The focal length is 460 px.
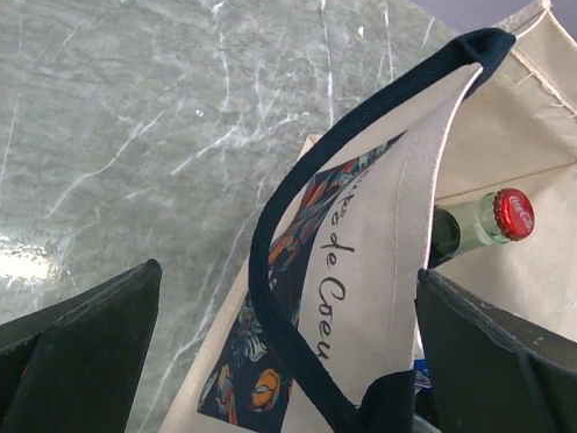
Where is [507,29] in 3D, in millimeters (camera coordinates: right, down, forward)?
(126, -107, 256)

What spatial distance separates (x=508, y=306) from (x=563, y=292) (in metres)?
0.038

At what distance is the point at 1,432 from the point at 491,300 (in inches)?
13.00

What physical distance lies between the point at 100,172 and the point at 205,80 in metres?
0.135

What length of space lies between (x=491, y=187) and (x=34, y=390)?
402 mm

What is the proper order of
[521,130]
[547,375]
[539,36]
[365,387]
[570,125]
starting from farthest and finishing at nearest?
[521,130], [570,125], [539,36], [365,387], [547,375]

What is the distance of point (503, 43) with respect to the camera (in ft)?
0.745

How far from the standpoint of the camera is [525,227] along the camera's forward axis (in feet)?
0.746

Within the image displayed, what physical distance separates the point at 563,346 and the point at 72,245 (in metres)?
0.343

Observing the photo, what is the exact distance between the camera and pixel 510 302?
1.060 ft

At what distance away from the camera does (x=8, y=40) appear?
35.7 cm

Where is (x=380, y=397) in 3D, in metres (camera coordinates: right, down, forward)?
(0.032, 0.063, 0.156)

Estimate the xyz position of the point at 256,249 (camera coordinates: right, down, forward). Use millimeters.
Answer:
(-20, 21, 289)

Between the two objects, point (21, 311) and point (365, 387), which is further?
point (21, 311)

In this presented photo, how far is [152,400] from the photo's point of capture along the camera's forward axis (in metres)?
0.354

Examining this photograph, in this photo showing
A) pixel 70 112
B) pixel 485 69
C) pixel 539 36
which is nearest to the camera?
pixel 485 69

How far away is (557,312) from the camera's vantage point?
11.53 inches

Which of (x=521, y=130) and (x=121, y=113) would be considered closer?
(x=521, y=130)

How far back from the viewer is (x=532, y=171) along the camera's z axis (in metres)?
0.370

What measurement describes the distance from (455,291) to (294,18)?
46.1 cm

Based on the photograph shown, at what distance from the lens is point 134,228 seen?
0.374 m

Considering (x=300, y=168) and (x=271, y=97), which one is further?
(x=271, y=97)

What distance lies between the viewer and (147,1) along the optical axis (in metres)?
0.423
